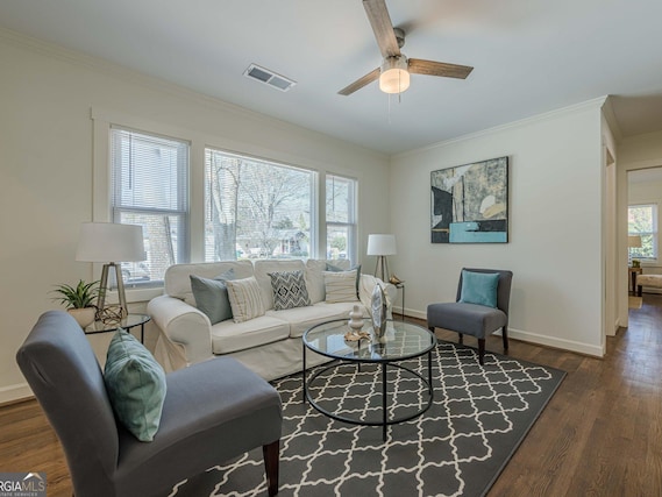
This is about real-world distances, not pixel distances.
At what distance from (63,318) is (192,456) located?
76 cm

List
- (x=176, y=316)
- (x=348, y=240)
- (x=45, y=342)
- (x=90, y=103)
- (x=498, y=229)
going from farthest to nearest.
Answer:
(x=348, y=240) → (x=498, y=229) → (x=90, y=103) → (x=176, y=316) → (x=45, y=342)

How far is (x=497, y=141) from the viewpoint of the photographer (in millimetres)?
3791

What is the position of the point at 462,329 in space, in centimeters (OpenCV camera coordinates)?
(129, 79, 301)

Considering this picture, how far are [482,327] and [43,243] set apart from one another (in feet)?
11.9

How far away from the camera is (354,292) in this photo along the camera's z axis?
355cm

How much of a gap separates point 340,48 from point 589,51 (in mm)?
1852

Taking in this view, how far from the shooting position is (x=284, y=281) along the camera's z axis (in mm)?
3194

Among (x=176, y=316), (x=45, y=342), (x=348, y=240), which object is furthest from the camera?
(x=348, y=240)

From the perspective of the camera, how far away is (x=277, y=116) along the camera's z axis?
3626 millimetres

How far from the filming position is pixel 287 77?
108 inches

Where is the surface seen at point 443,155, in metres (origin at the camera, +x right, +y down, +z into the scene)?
(1.60, -1.31, 4.36)

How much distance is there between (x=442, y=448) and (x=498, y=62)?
2.78 meters

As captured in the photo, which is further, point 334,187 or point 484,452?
point 334,187

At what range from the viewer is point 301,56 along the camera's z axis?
2436 mm

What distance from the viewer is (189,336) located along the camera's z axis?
2.17m

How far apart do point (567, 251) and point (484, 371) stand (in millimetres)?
1654

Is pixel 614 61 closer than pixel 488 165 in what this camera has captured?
Yes

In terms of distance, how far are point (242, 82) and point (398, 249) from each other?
3.21 meters

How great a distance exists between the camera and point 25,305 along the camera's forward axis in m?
2.38

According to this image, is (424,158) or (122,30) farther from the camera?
(424,158)

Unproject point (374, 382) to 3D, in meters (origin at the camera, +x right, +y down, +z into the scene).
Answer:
(0.36, 1.09, 2.53)

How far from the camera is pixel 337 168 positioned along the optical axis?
14.3ft
